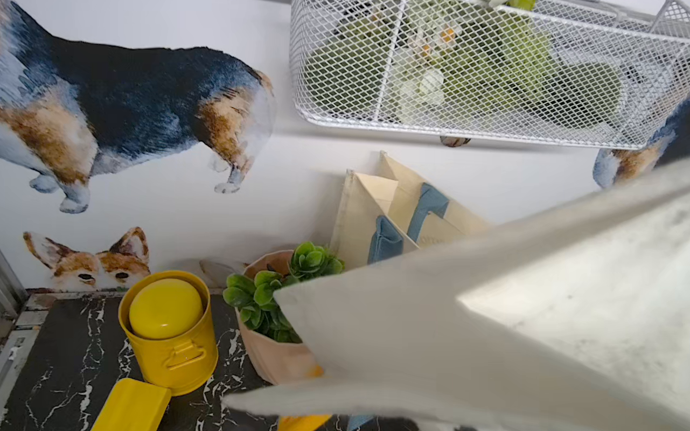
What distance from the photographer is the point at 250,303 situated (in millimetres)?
382

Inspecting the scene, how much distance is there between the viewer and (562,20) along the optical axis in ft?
0.93

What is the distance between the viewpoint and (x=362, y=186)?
0.41m

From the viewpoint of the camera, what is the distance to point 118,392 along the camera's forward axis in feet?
1.34

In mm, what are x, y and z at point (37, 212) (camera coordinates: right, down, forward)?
(-370, -1, 450)

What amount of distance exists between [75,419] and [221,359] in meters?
0.16

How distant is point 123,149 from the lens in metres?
0.42

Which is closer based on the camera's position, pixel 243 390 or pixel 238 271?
pixel 243 390

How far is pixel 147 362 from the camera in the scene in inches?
15.29

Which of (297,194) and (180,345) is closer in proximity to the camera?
(180,345)

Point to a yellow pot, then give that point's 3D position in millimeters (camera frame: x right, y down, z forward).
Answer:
(179,365), at (-184, 157, 399)

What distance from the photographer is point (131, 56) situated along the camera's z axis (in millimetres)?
374

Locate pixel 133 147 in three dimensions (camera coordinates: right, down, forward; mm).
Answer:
(-239, -71, 424)

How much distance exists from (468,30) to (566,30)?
0.272ft

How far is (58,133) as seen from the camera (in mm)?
402

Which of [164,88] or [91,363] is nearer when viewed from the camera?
[164,88]

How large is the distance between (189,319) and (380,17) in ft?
1.08

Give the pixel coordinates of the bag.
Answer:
(577, 350)

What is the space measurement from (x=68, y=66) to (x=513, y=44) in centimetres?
40.9
